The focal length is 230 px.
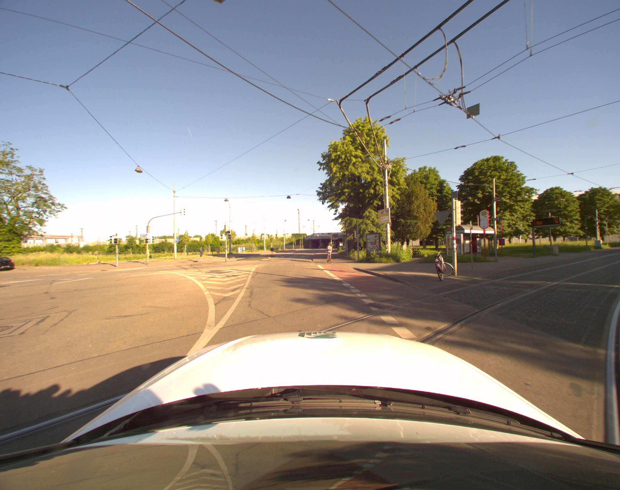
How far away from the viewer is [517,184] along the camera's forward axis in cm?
2934

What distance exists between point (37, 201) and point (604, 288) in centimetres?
5402

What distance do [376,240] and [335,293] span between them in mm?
14547

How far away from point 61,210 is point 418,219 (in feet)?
173

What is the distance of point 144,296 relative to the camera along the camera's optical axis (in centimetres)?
731

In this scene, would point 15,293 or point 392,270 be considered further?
point 392,270

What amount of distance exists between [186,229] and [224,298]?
52.2 m

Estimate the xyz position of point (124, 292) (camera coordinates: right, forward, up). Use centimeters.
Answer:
(-654, 798, -164)

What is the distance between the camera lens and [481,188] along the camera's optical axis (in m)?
32.4

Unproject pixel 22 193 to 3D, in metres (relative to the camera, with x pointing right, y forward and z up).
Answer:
(-37.29, 29.63, 6.33)

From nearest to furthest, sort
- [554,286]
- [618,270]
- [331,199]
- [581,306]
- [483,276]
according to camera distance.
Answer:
[581,306] < [554,286] < [483,276] < [618,270] < [331,199]

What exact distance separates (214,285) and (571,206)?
3049 inches

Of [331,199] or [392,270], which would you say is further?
[331,199]

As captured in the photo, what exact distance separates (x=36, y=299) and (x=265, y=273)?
8.19 metres

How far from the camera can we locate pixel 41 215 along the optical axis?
33.7 metres

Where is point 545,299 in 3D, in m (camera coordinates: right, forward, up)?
(6.03, 6.07, -1.45)

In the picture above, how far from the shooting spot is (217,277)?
11.3 m

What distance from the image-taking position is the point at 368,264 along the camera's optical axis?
1859cm

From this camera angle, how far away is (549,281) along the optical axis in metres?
8.83

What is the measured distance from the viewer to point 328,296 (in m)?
6.90

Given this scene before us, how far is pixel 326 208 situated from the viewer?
27484mm

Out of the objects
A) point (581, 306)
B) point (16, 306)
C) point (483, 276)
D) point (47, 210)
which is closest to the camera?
point (581, 306)

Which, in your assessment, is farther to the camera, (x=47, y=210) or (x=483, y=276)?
(x=47, y=210)
